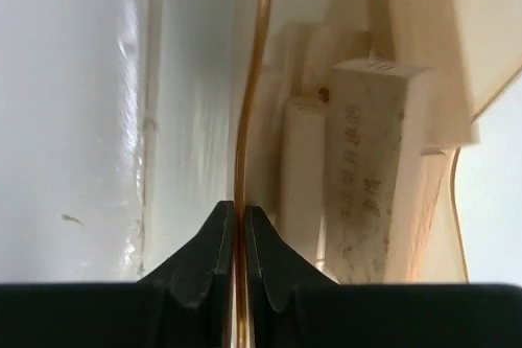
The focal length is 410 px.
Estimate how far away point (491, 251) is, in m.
0.213
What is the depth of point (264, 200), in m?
0.139
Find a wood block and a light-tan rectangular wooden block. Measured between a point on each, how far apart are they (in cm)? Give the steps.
Wood block: pixel (379, 102), depth ≈ 10.7 cm
Light-tan rectangular wooden block: pixel (303, 139), depth ≈ 12.5 cm
Gap across the image ≈ 1.9 cm
Depth gap = 12.5 - 10.7 = 1.8 cm
Total distance = √(gap across the image² + depth gap²) = √(1.9² + 1.8²) = 2.6 cm
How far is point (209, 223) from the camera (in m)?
0.120
